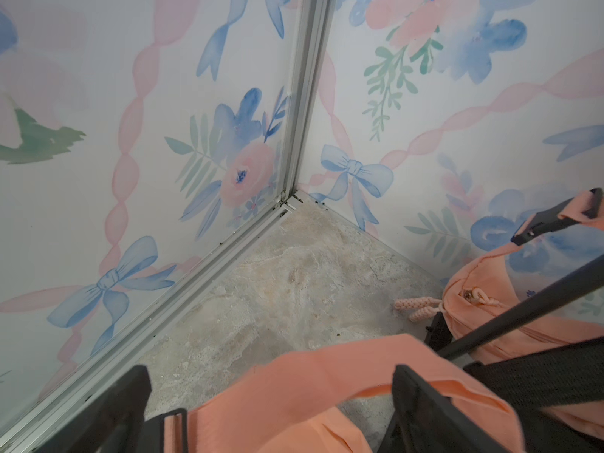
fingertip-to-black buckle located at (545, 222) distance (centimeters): 30.1
